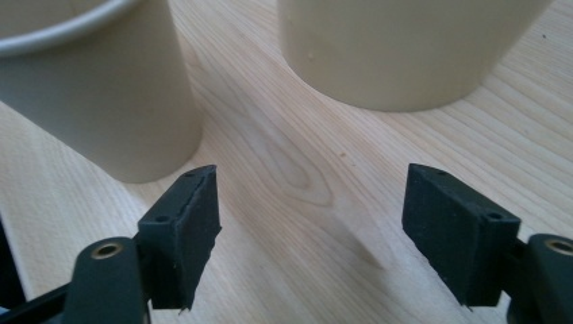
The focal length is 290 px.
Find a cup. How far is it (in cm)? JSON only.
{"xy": [395, 56], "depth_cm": 12.8}
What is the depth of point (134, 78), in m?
0.09
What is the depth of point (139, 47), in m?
0.09
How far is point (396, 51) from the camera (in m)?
0.13
